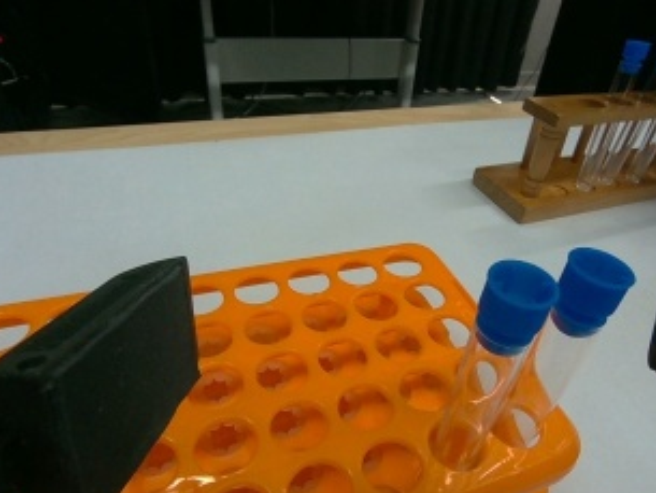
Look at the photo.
Of the two, the wooden rack near (532, 188) and the orange rack near (332, 332), the one nearest the camera is the orange rack.
In this image, the depth of the test tube near (519, 296) is roughly 10.6 centimetres.
The span of the test tube near (519, 296) from edge to edge is 1.4 centimetres.
